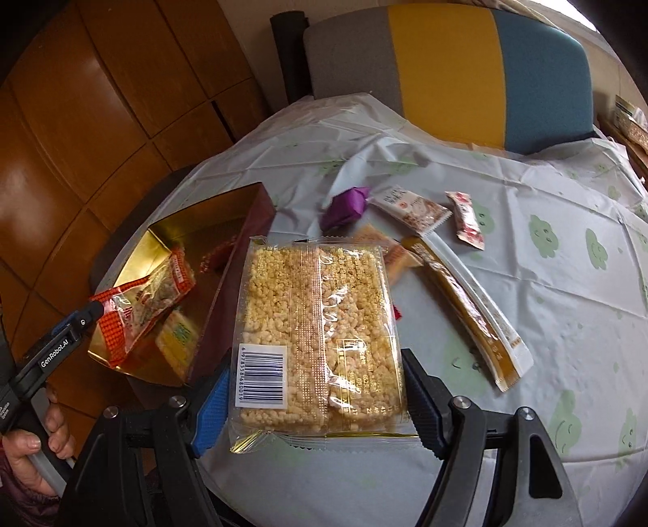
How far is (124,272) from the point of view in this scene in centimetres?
34.4

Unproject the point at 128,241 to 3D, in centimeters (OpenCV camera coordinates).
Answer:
(-53.2, -11.7, 54.4)

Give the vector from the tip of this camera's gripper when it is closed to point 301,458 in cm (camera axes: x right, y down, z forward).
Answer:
(-1.4, 9.9, 3.0)

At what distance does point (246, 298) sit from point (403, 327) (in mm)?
143

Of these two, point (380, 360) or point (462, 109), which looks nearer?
point (380, 360)

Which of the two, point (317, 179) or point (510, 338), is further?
point (317, 179)

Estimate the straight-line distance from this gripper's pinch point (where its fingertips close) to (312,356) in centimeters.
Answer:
3.4

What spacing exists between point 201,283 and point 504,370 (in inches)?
13.92

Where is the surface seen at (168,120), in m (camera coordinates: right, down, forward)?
(-0.659, -0.717, 0.775)

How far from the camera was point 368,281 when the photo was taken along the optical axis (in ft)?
0.366

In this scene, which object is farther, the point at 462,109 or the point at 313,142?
the point at 462,109

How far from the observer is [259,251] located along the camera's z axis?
11.7cm

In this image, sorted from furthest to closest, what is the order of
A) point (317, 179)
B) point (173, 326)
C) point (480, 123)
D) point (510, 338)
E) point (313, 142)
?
point (480, 123), point (313, 142), point (317, 179), point (173, 326), point (510, 338)

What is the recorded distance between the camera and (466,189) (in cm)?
26.6

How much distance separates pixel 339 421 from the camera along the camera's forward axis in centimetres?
8.5

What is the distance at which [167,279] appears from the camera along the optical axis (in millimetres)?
319

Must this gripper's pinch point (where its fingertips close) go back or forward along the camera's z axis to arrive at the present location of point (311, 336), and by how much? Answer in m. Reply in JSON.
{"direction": "back", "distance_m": 0.030}

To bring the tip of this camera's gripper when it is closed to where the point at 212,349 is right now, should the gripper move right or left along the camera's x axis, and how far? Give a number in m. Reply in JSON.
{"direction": "left", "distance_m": 0.092}

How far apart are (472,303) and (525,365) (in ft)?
0.247

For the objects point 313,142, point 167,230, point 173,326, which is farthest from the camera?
point 313,142

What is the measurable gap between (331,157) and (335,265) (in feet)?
1.135

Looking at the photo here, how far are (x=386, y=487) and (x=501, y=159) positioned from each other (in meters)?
0.457

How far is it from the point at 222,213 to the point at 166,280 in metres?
0.138

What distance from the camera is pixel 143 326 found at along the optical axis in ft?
0.922

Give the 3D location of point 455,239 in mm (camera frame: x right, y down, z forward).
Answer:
(146, -46, 233)

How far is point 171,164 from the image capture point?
871mm

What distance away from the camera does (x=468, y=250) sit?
0.728 ft
